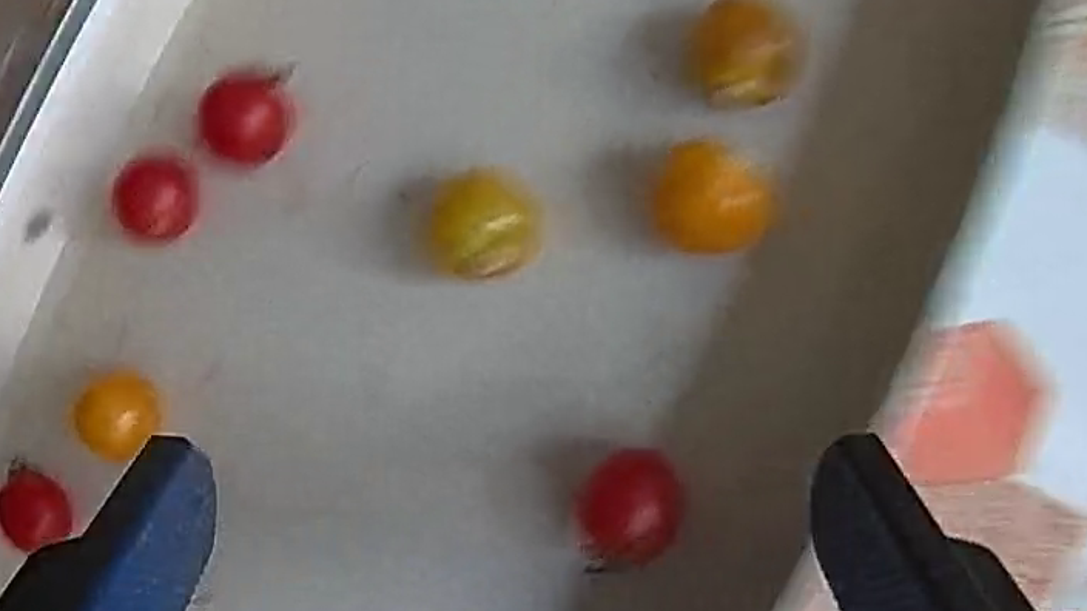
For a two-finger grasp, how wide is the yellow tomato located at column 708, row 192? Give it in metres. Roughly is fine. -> 0.02 metres.
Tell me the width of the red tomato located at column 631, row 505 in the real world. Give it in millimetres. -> 20 millimetres.
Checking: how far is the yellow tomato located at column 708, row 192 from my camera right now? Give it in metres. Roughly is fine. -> 0.16 metres.
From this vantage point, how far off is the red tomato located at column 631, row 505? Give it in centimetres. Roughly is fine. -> 16 centimetres.
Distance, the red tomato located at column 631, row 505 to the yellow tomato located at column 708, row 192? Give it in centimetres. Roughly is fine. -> 6 centimetres.
